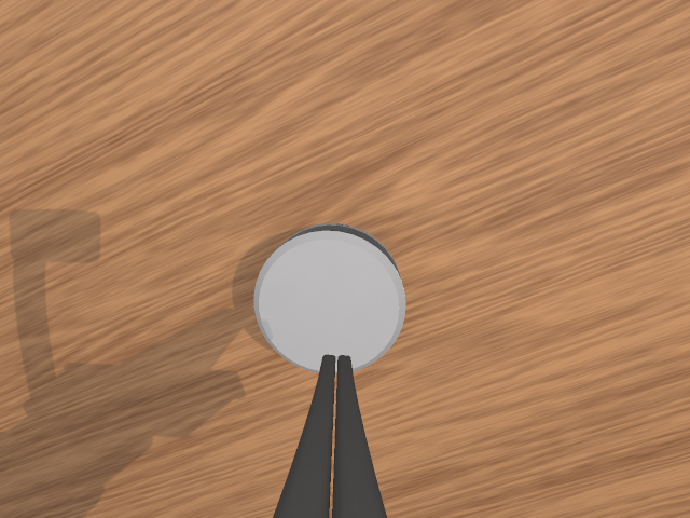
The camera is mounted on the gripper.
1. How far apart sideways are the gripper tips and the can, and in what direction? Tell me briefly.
Just about 0.5 cm to the left.
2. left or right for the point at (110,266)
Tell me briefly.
Left, no doubt.
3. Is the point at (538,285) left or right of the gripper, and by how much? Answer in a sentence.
My estimate is 12.1 cm to the right.
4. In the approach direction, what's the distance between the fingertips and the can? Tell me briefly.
5.7 cm or so.
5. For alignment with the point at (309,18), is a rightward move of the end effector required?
Nope
